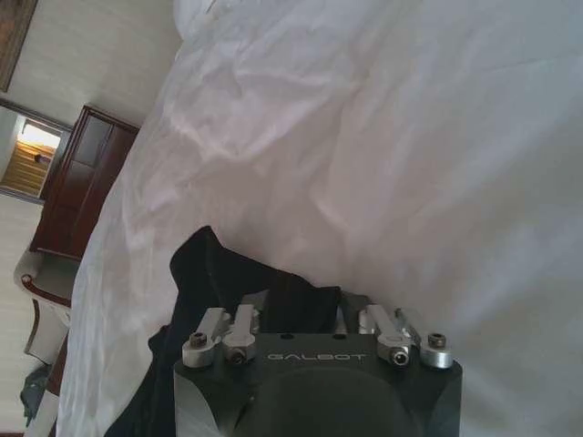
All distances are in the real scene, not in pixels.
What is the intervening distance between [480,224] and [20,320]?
12.763 ft

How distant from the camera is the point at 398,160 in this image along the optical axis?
19.7 cm

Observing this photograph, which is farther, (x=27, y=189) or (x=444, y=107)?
(x=27, y=189)

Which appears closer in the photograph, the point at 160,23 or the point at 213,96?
the point at 213,96

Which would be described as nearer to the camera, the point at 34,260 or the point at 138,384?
the point at 138,384

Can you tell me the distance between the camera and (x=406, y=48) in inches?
8.60

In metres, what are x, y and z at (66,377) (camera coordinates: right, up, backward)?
(-0.549, -0.389, -0.877)

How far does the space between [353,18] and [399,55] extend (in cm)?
9.9

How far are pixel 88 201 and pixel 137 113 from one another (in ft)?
2.806

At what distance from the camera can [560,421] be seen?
4.46 inches

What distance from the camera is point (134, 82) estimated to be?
9.450ft

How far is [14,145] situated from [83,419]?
9.423 ft

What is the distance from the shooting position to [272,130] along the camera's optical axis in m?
0.353

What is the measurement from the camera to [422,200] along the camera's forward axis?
177 mm

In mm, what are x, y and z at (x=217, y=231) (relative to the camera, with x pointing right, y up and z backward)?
(-75, -12, -382)

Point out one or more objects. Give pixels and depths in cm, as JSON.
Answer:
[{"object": "sleeve", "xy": [199, 274], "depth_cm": 33.6}]

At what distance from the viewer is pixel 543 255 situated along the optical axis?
12.7 cm

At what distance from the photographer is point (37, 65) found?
8.512ft
